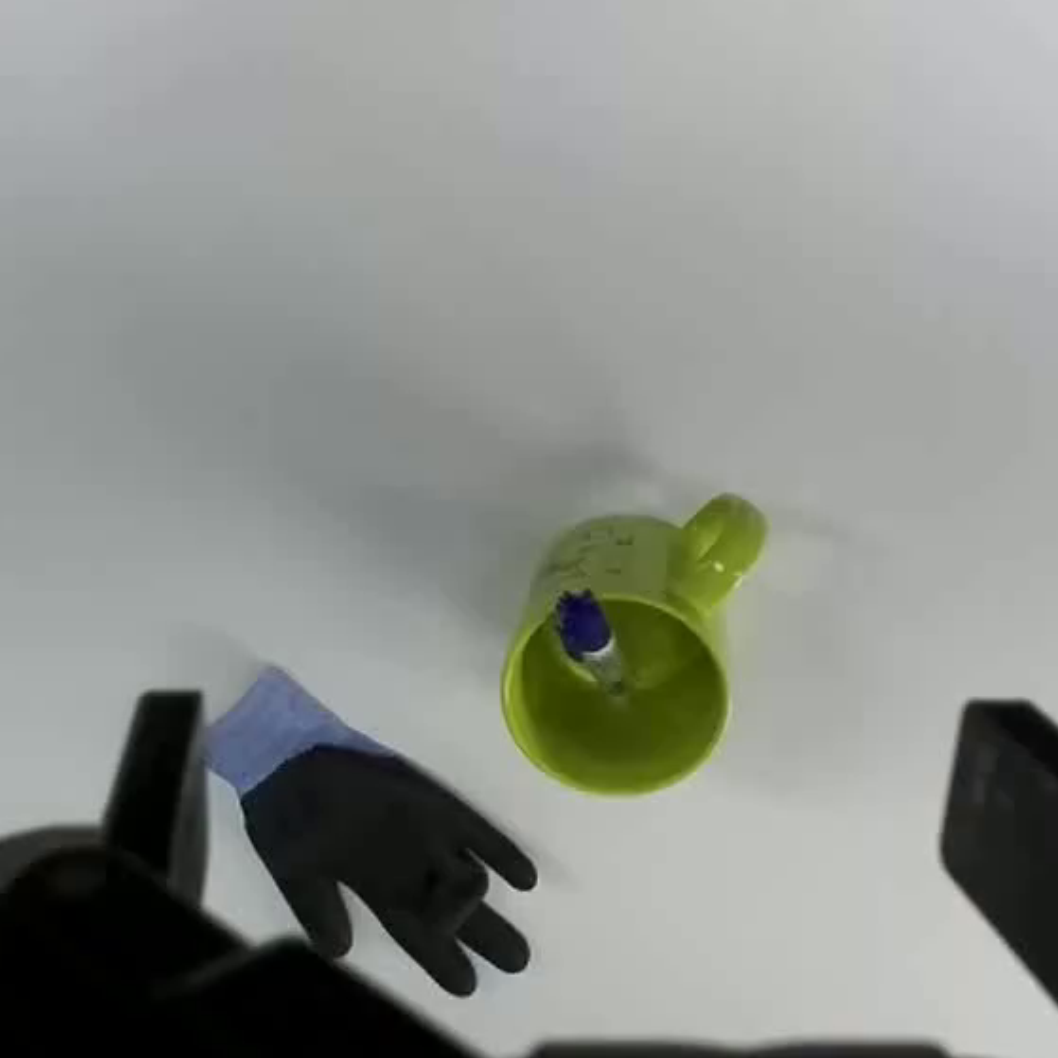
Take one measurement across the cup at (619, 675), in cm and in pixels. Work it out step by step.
True size ≈ 11.8 cm
Edge pixels: (595, 791), (652, 517)
Size in the image = √((652 - 595)² + (791 - 517)²) = 280 px
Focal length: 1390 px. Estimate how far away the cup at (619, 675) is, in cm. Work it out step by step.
Depth = focal length × true size / size in the image = 1390 × 11.8 / 280 = 58.6 cm
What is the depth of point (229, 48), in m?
0.570
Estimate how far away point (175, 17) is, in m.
0.571
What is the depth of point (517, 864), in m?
0.657
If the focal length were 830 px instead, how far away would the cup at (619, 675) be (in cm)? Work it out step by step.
Depth = focal length × true size / size in the image = 830 × 11.8 / 280 = 35.0 cm
